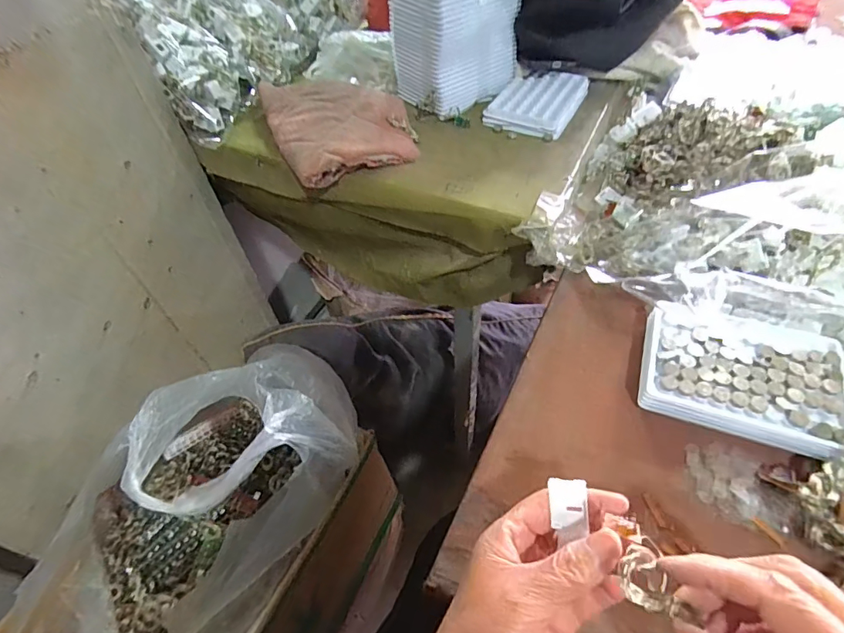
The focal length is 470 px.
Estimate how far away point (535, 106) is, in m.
0.56
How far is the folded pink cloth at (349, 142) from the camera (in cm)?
55.7
